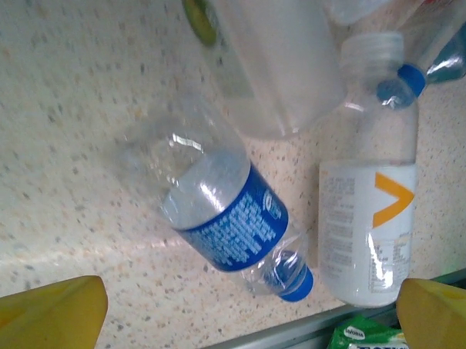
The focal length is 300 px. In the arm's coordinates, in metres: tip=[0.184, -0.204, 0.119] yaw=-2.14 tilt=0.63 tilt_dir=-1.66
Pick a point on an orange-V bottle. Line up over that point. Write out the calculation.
Orange-V bottle: pixel (369, 223)
Where the gripper would land: (183, 234)
Offset right in the picture ≈ 0.120 m
Offset up in the picture ≈ -0.011 m (measured parallel to the ground, though from here the point appears above the landing spot)
Picture right, in the arm's axes = (cos(yaw), sin(yaw)) = (cos(-2.14), sin(-2.14)) = (-0.539, -0.842)
Picture up, in the arm's axes = (-sin(yaw), cos(yaw)) = (0.842, -0.539)
Move = offset right × picture right + offset up × picture up = 0.120 × (-0.539, -0.842) + (-0.011) × (0.842, -0.539) = (-0.074, -0.095) m
New position = tip + move = (0.184, -0.204) + (-0.074, -0.095) = (0.110, -0.299) m
Length of the move = √((-0.074)² + (-0.095)²) = 0.120 m
Already lined up (within 0.02 m)? 0.120 ≥ 0.02, so no
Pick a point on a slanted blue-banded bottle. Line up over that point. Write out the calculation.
Slanted blue-banded bottle: pixel (232, 216)
Where the gripper would land: (183, 234)
Offset right in the picture ≈ 0.020 m
Offset up in the picture ≈ 0.010 m
Picture right, in the arm's axes = (cos(yaw), sin(yaw)) = (cos(-2.14), sin(-2.14)) = (-0.539, -0.842)
Picture up, in the arm's axes = (-sin(yaw), cos(yaw)) = (0.842, -0.539)
Move = offset right × picture right + offset up × picture up = 0.020 × (-0.539, -0.842) + 0.010 × (0.842, -0.539) = (-0.002, -0.022) m
New position = tip + move = (0.184, -0.204) + (-0.002, -0.022) = (0.182, -0.226) m
Length of the move = √((-0.002)² + (-0.022)²) = 0.022 m
Already lined up (within 0.02 m)? 0.022 ≥ 0.02, so no
